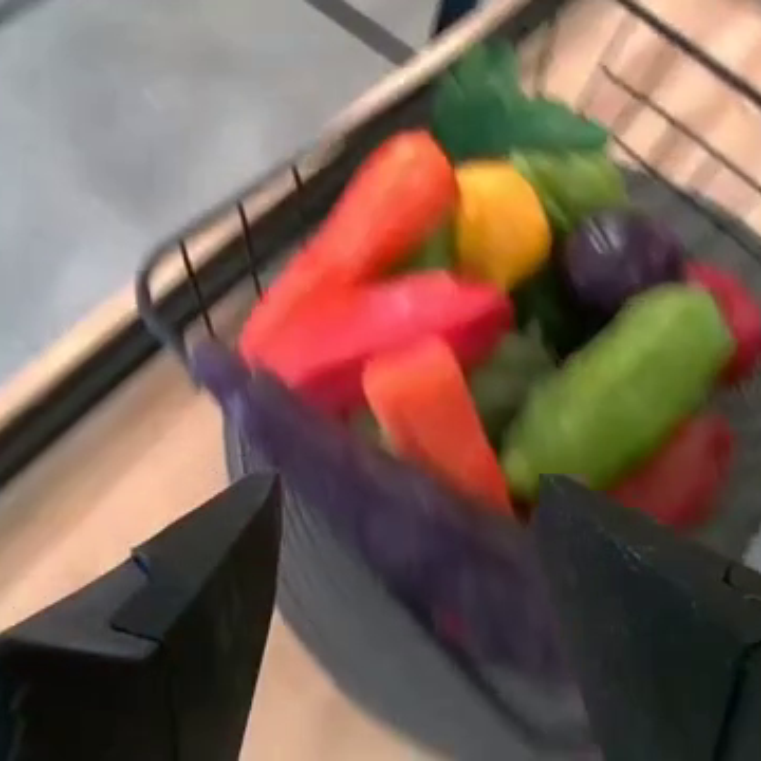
**If I poke the right side of the red pepper at (398, 201), as seen in the image, does it move closer to the purple eggplant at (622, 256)?**
no

**If the gripper's lateral error is its position minus the purple eggplant's, with rightward positive in the camera view, is that error negative or positive?**
negative

